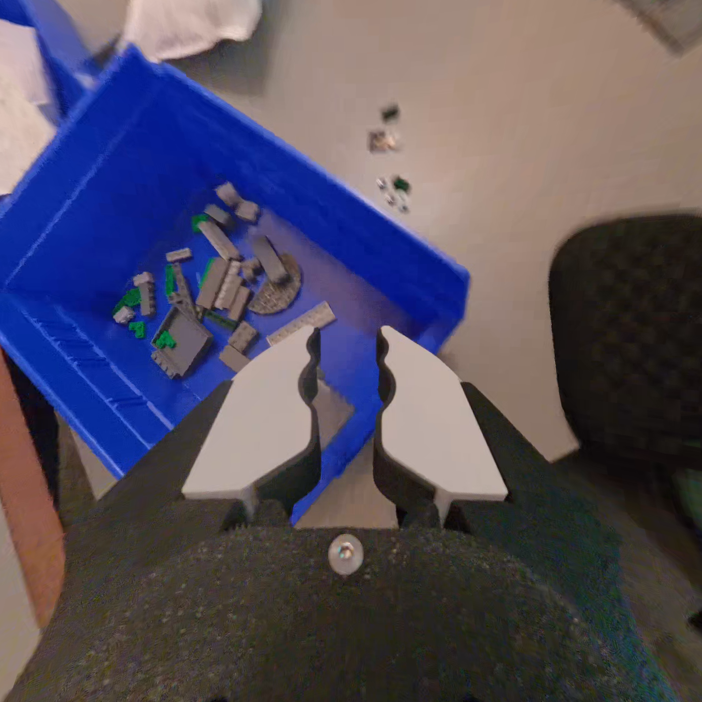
Question: Is the gap between the camera and the blue bin seen at (114, 197) smaller than 0.12 metres? Return a boolean.
Answer: False

Question: The spot at (147, 430): less than 0.4 metres from camera? Return a boolean.
Answer: True

Question: I'm checking: the spot at (512, 405) further than 0.3 metres from the camera? Return a boolean.
Answer: False

